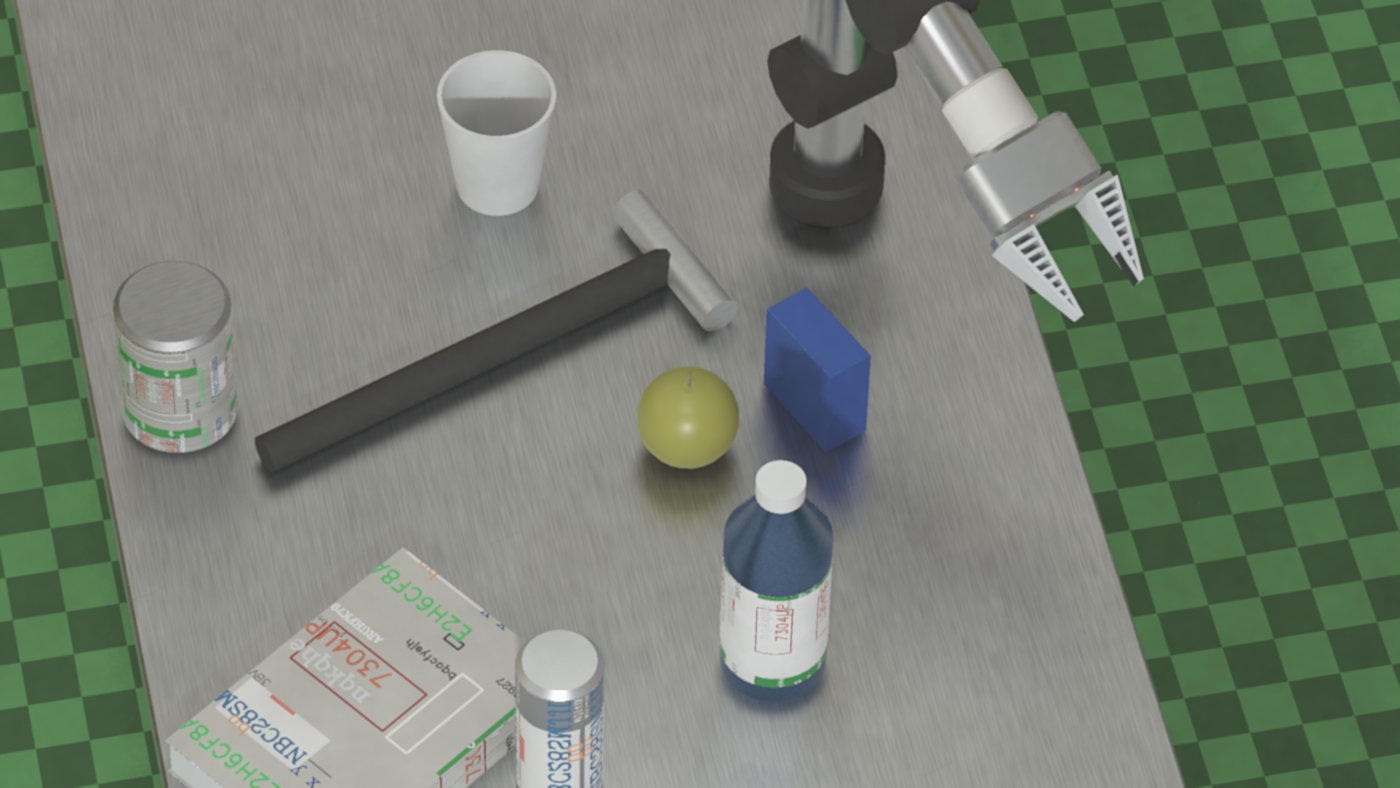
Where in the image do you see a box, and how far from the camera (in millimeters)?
(816,369), 3913 millimeters

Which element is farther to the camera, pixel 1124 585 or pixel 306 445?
pixel 1124 585

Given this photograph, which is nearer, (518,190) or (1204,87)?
(518,190)

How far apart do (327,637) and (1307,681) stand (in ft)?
3.899

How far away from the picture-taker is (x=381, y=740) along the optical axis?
3774 millimetres

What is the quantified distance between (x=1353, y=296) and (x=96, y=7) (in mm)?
1268

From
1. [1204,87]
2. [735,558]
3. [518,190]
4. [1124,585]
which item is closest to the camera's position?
[735,558]

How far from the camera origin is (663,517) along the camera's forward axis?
3.926m

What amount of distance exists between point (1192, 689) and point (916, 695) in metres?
0.965

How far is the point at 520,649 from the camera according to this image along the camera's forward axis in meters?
3.697

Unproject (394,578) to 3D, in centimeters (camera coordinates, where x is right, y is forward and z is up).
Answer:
(-18.9, 385.1, -11.4)

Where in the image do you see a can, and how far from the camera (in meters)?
(176, 356), 3.871 meters

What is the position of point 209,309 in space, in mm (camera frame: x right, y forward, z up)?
(-307, 3883, 53)

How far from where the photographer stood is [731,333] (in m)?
4.021

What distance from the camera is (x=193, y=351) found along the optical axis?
3.871 m

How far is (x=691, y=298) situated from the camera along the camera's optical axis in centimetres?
401.2

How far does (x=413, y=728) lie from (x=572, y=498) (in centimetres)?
22.7

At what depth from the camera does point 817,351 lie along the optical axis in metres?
3.913

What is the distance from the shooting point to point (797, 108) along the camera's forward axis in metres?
4.005
